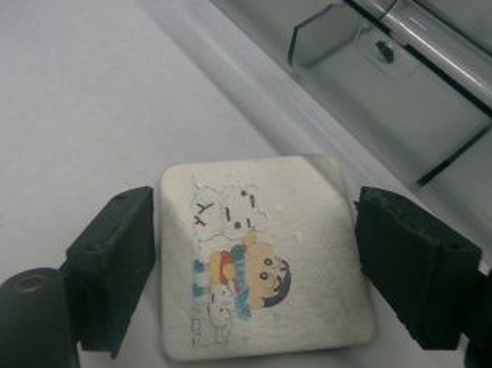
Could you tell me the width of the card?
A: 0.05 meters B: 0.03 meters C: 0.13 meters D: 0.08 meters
A: 0.05 meters
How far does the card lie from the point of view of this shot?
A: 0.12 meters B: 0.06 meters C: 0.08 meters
C: 0.08 meters
